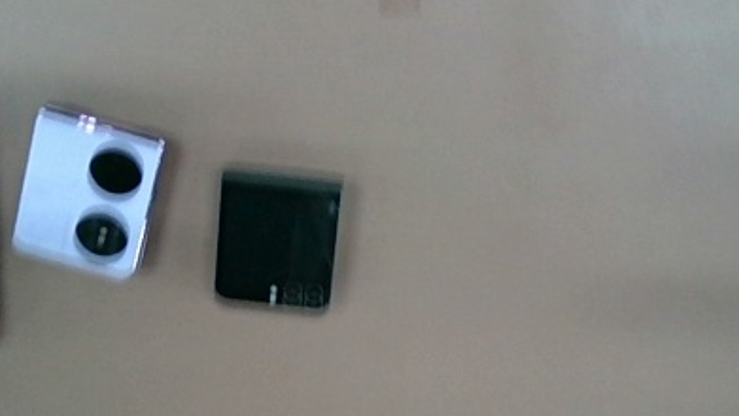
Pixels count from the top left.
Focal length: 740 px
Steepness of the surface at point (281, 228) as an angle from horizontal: 1°
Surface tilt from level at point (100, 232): 2°
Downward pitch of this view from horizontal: 76°
